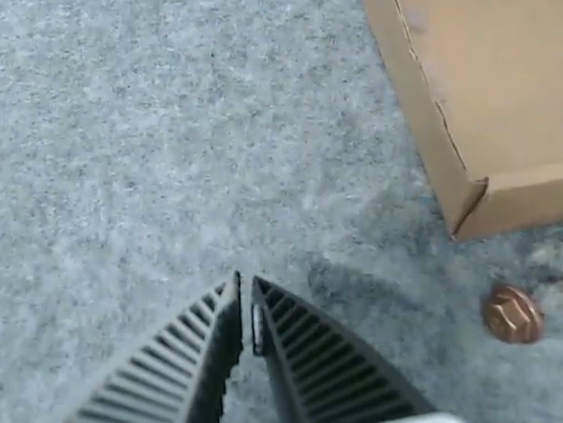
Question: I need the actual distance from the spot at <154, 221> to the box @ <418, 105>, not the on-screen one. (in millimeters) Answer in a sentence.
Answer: The 3D distance between the spot at <154, 221> and the box @ <418, 105> comes to 112 millimeters.

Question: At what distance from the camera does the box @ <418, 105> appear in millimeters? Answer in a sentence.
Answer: From where the picture was taken, the box @ <418, 105> is about 193 millimeters away.

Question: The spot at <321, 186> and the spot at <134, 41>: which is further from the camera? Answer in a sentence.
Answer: Ranking the spot at <321, 186> and the spot at <134, 41> by depth, the farther comes out as the spot at <134, 41>.

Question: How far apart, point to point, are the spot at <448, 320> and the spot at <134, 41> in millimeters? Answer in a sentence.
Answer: The spot at <448, 320> and the spot at <134, 41> sit about 189 millimeters from each other.

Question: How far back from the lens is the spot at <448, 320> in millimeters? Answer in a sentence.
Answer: The distance between the lens and the spot at <448, 320> is 176 millimeters.

